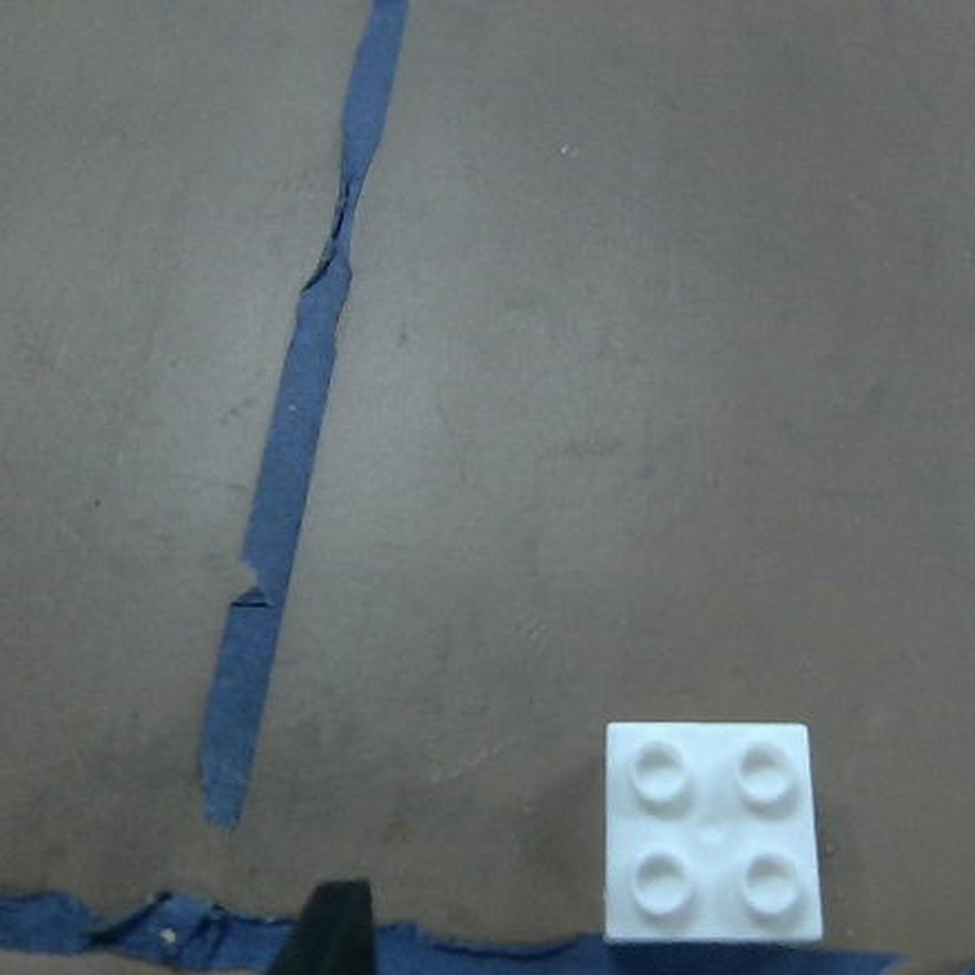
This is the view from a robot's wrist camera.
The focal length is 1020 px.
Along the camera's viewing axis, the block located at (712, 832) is 15.4 centimeters out.
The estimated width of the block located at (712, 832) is 3.1 centimeters.
